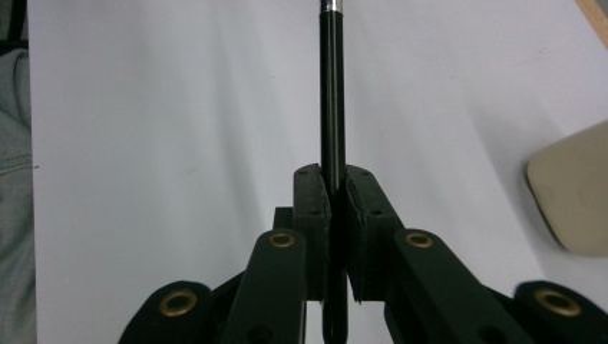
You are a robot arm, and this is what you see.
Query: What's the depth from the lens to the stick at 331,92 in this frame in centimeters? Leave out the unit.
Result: 8.7
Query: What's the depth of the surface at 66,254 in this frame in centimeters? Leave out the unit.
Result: 14.2
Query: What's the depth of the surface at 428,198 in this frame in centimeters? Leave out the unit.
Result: 20.5
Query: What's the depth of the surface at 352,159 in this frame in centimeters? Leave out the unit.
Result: 19.9
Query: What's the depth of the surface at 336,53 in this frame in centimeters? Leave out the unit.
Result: 8.7
